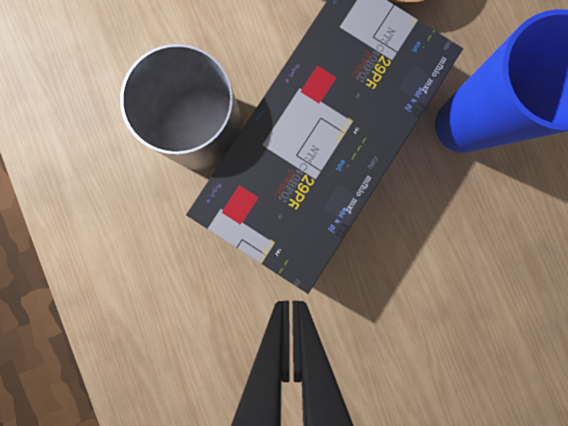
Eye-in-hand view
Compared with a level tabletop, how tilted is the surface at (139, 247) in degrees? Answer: 0
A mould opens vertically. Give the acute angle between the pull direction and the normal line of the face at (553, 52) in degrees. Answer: 83
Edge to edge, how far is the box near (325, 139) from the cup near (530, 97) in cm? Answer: 1.4
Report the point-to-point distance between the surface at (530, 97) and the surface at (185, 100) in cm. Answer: 25.8
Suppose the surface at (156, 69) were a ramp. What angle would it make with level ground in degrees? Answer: 90
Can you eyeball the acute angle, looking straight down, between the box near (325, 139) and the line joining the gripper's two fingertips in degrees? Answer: 57
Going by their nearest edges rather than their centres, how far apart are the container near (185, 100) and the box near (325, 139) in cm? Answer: 0.5
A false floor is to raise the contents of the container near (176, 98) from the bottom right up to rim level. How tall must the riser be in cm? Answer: 5.6
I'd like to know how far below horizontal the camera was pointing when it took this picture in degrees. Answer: 88
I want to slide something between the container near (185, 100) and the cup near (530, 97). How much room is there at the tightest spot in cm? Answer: 15.2
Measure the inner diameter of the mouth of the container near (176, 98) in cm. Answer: 6.8
